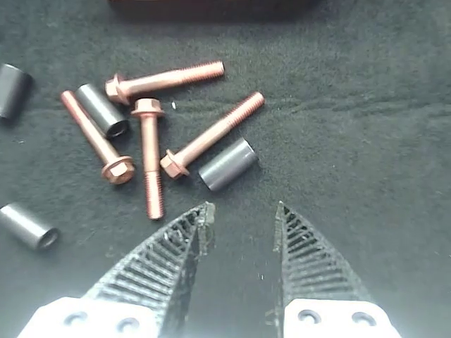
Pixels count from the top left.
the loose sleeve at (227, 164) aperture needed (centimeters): 1.8
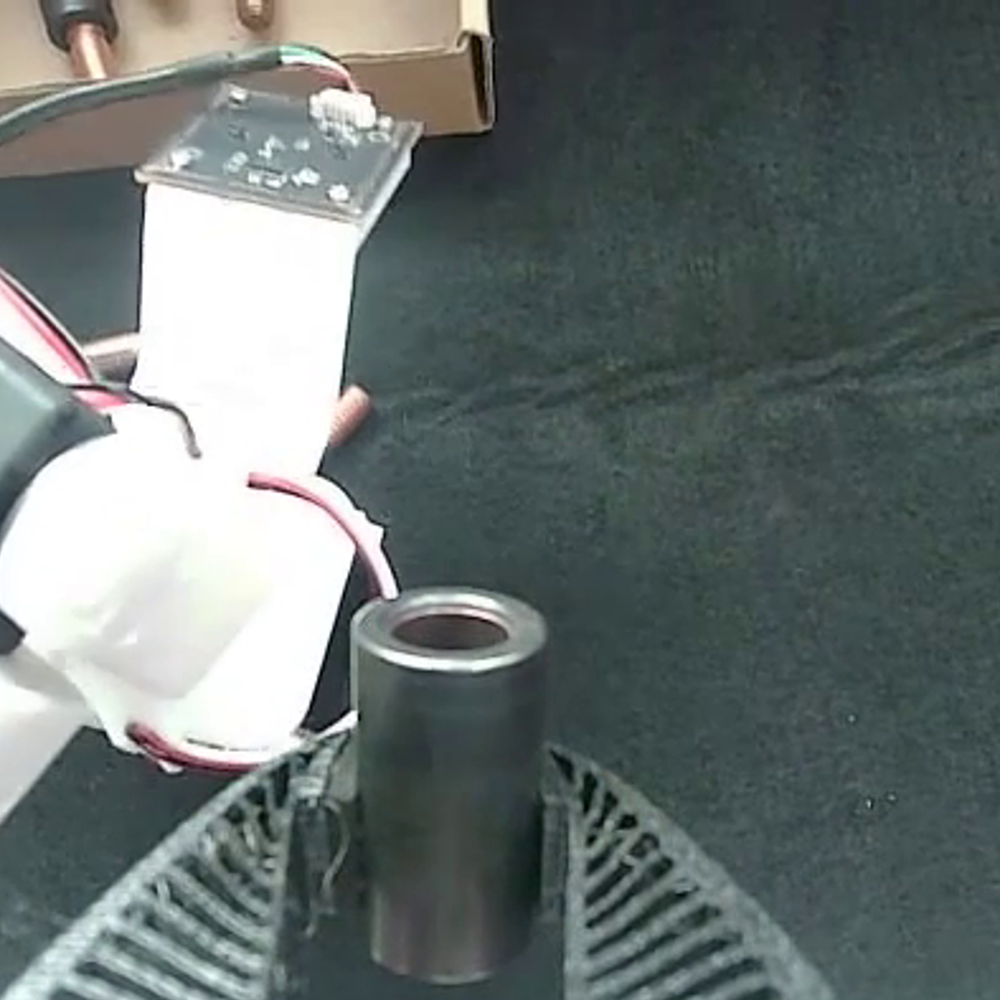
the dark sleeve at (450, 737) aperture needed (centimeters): 1.8
